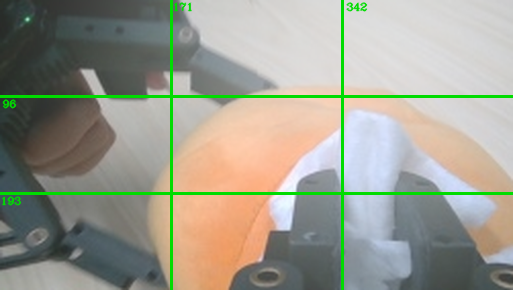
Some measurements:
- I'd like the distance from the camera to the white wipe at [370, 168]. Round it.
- approx. 10 centimetres
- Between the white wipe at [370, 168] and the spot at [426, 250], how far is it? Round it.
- approx. 4 centimetres
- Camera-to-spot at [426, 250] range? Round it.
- approx. 7 centimetres
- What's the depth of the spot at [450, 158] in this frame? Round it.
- approx. 14 centimetres
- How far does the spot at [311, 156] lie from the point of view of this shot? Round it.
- approx. 12 centimetres
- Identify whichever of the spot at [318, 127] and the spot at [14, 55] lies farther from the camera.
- the spot at [14, 55]
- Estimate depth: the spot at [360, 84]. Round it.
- approx. 30 centimetres
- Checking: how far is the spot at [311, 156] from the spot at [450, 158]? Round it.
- approx. 5 centimetres
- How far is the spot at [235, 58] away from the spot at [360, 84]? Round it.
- approx. 11 centimetres
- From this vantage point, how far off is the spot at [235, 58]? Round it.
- approx. 35 centimetres
